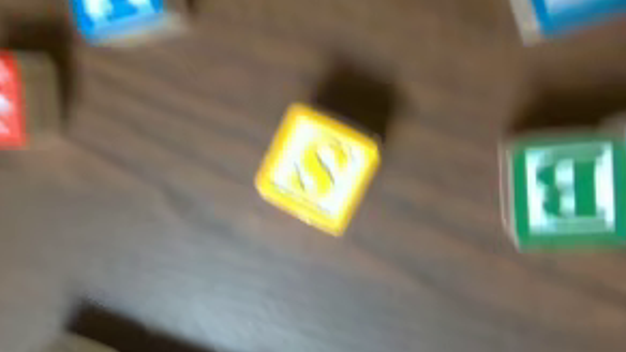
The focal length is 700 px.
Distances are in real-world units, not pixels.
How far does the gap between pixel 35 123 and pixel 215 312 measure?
0.10m

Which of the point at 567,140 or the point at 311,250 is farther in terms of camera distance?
the point at 311,250

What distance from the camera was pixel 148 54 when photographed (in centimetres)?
25.0

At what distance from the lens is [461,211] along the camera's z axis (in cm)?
24.3

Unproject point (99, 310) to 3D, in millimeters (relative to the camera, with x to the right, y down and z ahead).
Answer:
(-84, 53, 265)

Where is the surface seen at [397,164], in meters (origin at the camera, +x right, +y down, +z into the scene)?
(0.028, -0.004, 0.244)

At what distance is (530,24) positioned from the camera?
8.47 inches

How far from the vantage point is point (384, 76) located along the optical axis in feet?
0.79

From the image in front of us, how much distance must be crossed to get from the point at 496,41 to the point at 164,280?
5.65 inches

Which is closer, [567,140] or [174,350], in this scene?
[567,140]

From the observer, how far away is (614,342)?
243 millimetres

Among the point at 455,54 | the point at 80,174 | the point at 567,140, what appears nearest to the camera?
the point at 567,140

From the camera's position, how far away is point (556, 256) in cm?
24.2

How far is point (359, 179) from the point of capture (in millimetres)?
216

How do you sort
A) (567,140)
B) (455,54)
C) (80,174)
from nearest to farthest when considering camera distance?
(567,140) → (455,54) → (80,174)

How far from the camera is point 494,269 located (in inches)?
9.62

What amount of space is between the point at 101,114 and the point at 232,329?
0.10 metres

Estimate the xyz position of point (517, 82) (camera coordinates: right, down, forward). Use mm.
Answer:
(65, -30, 236)

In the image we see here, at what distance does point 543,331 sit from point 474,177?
0.06m

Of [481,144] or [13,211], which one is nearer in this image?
[481,144]

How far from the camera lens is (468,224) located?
24.4 cm

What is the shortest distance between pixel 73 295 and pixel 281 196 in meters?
0.10
